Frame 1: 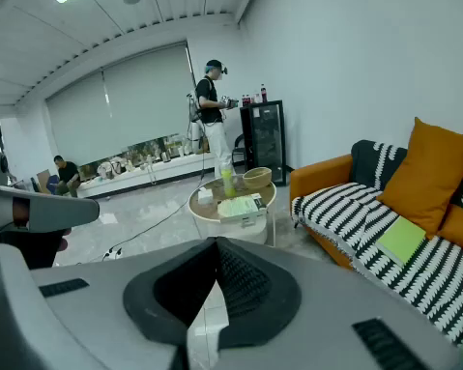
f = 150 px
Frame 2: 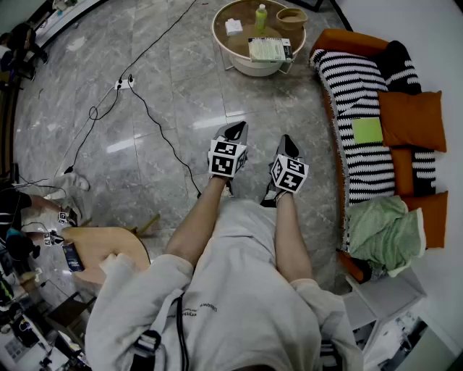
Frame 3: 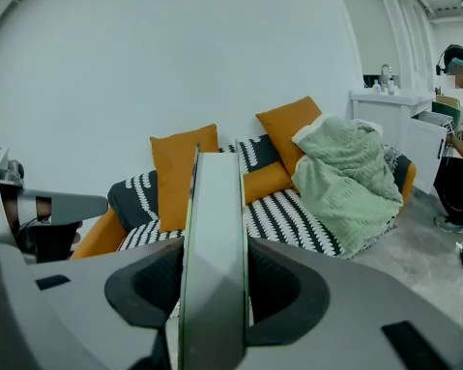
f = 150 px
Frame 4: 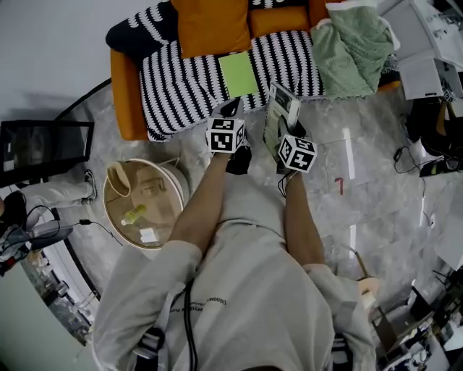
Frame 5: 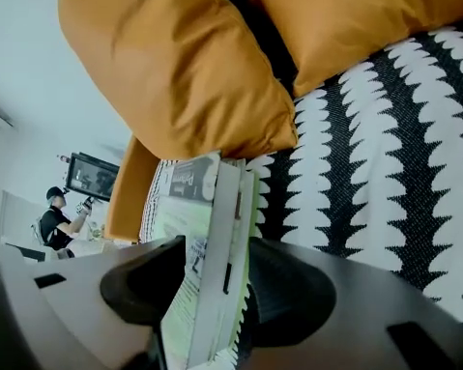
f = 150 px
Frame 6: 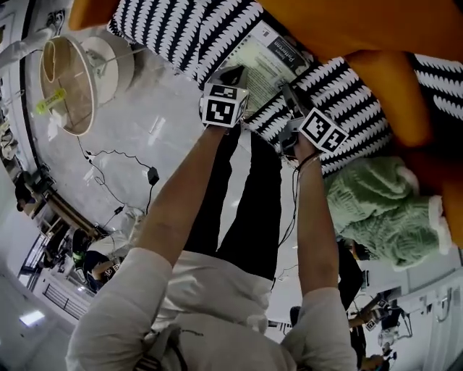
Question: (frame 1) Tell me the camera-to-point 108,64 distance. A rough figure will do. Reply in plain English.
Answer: Point 108,64 lies at roughly 5 feet from the camera.

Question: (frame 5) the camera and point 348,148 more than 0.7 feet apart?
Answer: no

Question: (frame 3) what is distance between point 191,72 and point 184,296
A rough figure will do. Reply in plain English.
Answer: The real-world distance between point 191,72 and point 184,296 is approximately 3 feet.

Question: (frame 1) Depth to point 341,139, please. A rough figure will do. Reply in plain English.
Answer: From the lens, point 341,139 is about 4 feet away.

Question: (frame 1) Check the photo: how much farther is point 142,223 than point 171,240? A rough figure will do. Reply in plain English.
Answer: The depth of point 142,223 exceeds that of point 171,240 by 1 foot.

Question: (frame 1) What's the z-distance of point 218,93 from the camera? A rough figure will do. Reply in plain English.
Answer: From the lens, point 218,93 is about 7 feet away.

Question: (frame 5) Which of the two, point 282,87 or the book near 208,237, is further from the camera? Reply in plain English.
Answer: Of point 282,87 and the book near 208,237, the more remote from the camera is point 282,87.

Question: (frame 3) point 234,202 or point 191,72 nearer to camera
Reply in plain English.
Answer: Of point 234,202 and point 191,72, the lower depth value goes to point 234,202.

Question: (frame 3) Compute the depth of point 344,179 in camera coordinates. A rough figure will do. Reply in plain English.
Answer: Measured from the camera, point 344,179 is 2 feet away.

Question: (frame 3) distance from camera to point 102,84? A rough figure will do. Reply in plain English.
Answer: The z-distance from the camera to point 102,84 is 2 feet.

